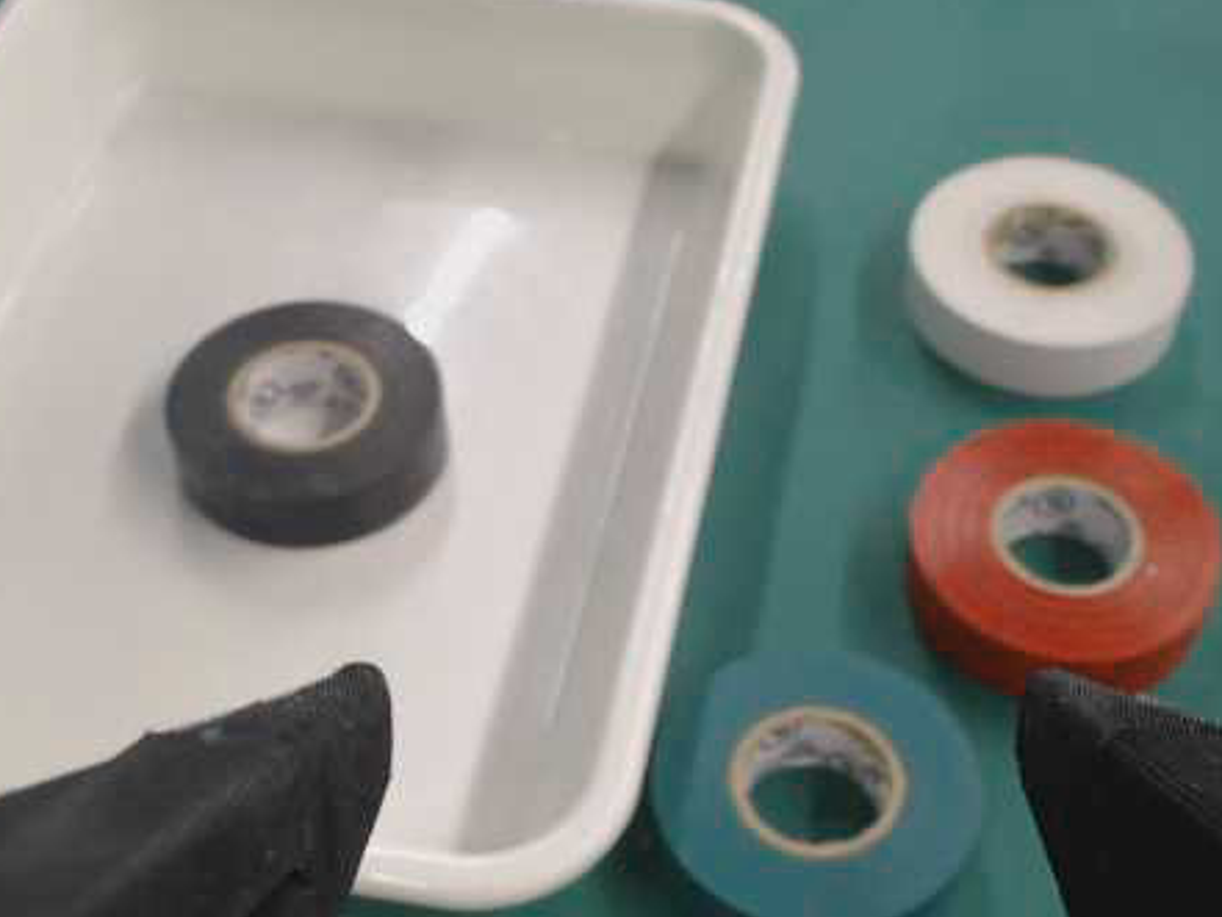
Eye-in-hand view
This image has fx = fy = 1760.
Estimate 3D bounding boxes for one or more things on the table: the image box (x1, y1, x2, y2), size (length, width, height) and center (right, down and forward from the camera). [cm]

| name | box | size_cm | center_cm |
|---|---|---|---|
| white tape roll | [906, 158, 1194, 396] | [7.3, 7.3, 2.0] | [11.7, -4.8, 47.9] |

